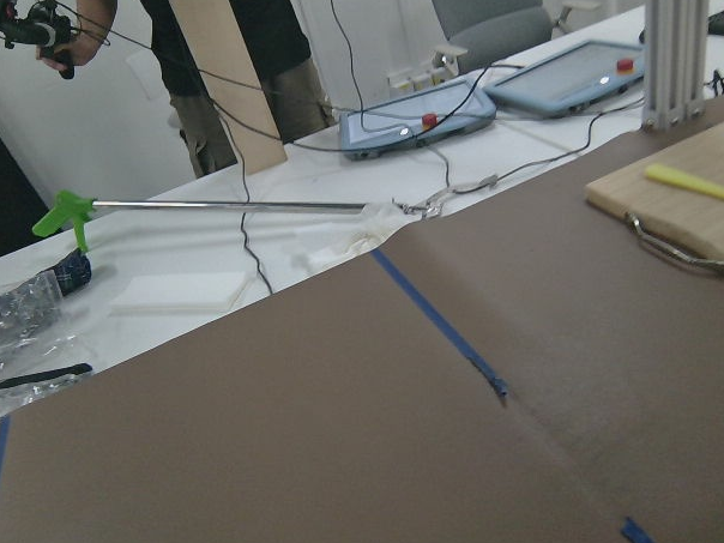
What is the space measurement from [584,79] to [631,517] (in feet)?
2.986

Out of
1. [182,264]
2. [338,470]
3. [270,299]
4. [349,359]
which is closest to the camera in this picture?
[338,470]

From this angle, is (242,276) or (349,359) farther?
(242,276)

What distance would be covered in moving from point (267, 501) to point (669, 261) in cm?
37.6

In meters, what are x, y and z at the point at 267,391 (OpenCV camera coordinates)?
(-0.080, 0.101, 0.471)

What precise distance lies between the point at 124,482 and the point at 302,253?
456 mm

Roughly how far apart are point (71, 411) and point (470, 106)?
85.0 centimetres

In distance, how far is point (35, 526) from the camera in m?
0.420

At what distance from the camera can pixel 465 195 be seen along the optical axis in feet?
2.811

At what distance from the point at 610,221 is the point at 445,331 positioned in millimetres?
205

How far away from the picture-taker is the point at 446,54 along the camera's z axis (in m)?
2.009

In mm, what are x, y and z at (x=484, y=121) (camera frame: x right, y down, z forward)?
(226, -276, 1028)

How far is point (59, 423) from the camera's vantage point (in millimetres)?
506

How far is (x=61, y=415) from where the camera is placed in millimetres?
516

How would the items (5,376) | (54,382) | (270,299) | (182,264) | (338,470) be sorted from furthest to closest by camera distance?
1. (182,264)
2. (5,376)
3. (54,382)
4. (270,299)
5. (338,470)

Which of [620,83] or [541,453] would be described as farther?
[620,83]

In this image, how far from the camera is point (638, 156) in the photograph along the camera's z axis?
1.990 feet

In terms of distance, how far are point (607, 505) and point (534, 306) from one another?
0.182 meters

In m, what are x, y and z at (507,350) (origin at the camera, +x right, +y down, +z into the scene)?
(0.115, 0.062, 0.439)

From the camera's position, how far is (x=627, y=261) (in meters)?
0.485

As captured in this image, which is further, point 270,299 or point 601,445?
point 270,299

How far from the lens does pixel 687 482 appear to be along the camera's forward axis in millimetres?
322

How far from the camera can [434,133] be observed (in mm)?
1019
